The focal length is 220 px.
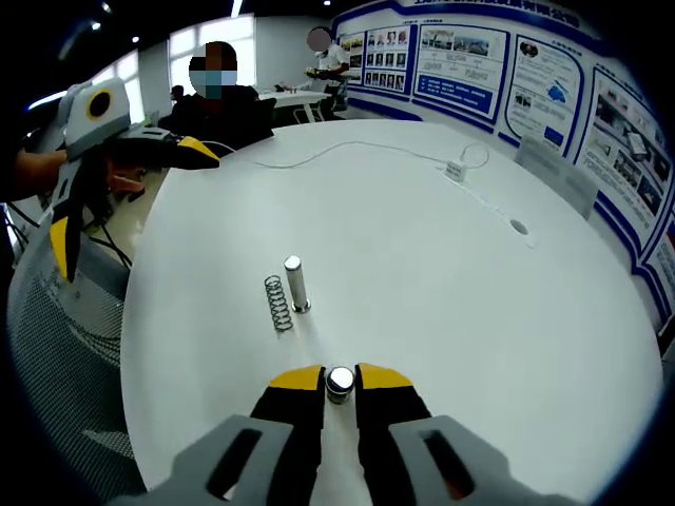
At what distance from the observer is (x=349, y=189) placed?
1.099 ft

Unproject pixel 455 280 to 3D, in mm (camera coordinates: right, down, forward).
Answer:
(123, 22, 217)

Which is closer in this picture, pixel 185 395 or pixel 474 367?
pixel 185 395

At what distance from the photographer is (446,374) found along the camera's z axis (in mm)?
150

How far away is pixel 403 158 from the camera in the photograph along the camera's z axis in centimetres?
45.0

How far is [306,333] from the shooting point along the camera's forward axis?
6.87 inches

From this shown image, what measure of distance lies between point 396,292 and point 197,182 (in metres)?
0.423

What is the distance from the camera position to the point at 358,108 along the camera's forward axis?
3242mm

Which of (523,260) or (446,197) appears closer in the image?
(523,260)

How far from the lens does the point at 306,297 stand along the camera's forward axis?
0.182m

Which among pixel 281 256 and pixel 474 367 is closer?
pixel 474 367

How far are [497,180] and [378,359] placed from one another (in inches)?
21.49

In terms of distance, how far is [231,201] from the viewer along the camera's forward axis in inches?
12.14

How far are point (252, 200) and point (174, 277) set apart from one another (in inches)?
6.44

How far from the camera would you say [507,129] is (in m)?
1.317

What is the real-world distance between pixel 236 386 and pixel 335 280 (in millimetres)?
132

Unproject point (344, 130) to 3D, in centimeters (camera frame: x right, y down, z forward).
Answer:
(0.9, -40.4, 60.2)
